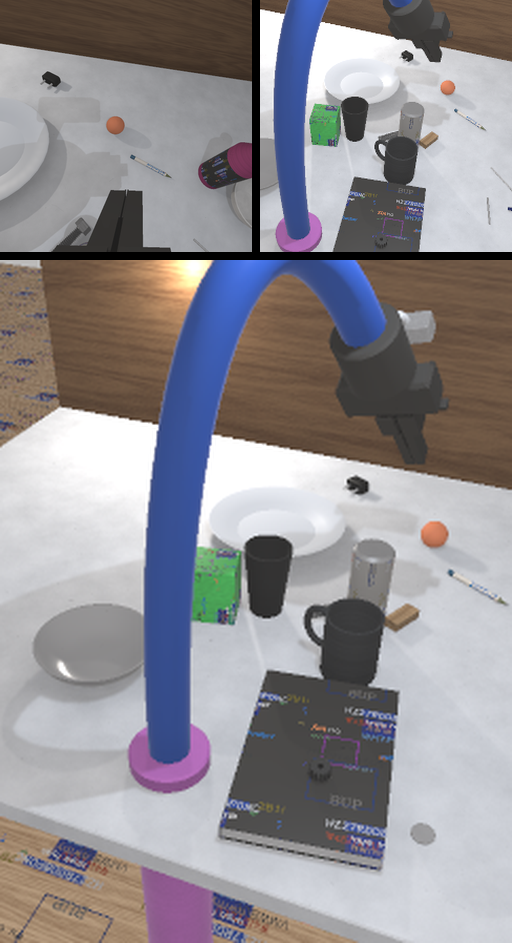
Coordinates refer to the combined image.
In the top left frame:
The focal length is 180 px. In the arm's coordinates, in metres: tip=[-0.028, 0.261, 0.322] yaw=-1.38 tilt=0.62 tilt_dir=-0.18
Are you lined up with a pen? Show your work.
Pen: at (149, 166)
Going straight down, the gripper lands at: (102, 218)
Error right in the picture ≈ 0.092 m
Error up in the picture ≈ 0.107 m
Picture right, in the arm's axes = (cos(yaw), sin(yaw)) = (cos(-1.38), sin(-1.38)) = (0.190, -0.982)
Picture up, in the arm's axes = (-sin(yaw), cos(yaw)) = (0.982, 0.190)
Move = error right × picture right + error up × picture up = 0.092 × (0.190, -0.982) + 0.107 × (0.982, 0.190) = (0.123, -0.070) m
New position = tip + move = (-0.028, 0.261) + (0.123, -0.070) = (0.095, 0.191) m
Distance to move = √(0.123² + (-0.070)²) = 0.142 m
Lined up (within 0.02 m)? 0.142 ≥ 0.02, so no
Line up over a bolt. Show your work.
Bolt: at (77, 232)
Going straight down, the gripper lands at: (102, 218)
Error right in the picture ≈ -0.039 m
Error up in the picture ≈ -0.023 m
Picture right, in the arm's axes = (cos(yaw), sin(yaw)) = (cos(-1.38), sin(-1.38)) = (0.190, -0.982)
Picture up, in the arm's axes = (-sin(yaw), cos(yaw)) = (0.982, 0.190)
Move = error right × picture right + error up × picture up = -0.039 × (0.190, -0.982) + (-0.023) × (0.982, 0.190) = (-0.030, 0.034) m
New position = tip + move = (-0.028, 0.261) + (-0.030, 0.034) = (-0.058, 0.295) m
Distance to move = √((-0.030)² + 0.034²) = 0.045 m
Lined up to begin with (within 0.02 m)? 0.045 ≥ 0.02, so no
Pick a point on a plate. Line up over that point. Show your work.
Plate: at (5, 147)
Going straight down, the gripper lands at: (102, 218)
Error right in the picture ≈ -0.200 m
Error up in the picture ≈ 0.117 m
Picture right, in the arm's axes = (cos(yaw), sin(yaw)) = (cos(-1.38), sin(-1.38)) = (0.190, -0.982)
Picture up, in the arm's axes = (-sin(yaw), cos(yaw)) = (0.982, 0.190)
Move = error right × picture right + error up × picture up = -0.200 × (0.190, -0.982) + 0.117 × (0.982, 0.190) = (0.077, 0.219) m
New position = tip + move = (-0.028, 0.261) + (0.077, 0.219) = (0.049, 0.480) m
Distance to move = √(0.077² + 0.219²) = 0.232 m
Lined up to begin with (within 0.02 m)? 0.232 ≥ 0.02, so no
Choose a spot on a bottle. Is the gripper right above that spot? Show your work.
Bottle: at (238, 163)
Going straight down, the gripper lands at: (102, 218)
Error right in the picture ≈ 0.223 m
Error up in the picture ≈ 0.089 m
Picture right, in the arm's axes = (cos(yaw), sin(yaw)) = (cos(-1.38), sin(-1.38)) = (0.190, -0.982)
Picture up, in the arm's axes = (-sin(yaw), cos(yaw)) = (0.982, 0.190)
Move = error right × picture right + error up × picture up = 0.223 × (0.190, -0.982) + 0.089 × (0.982, 0.190) = (0.130, -0.202) m
New position = tip + move = (-0.028, 0.261) + (0.130, -0.202) = (0.102, 0.059) m
Distance to move = √(0.130² + (-0.202)²) = 0.240 m
Lined up (within 0.02 m)? 0.240 ≥ 0.02, so no
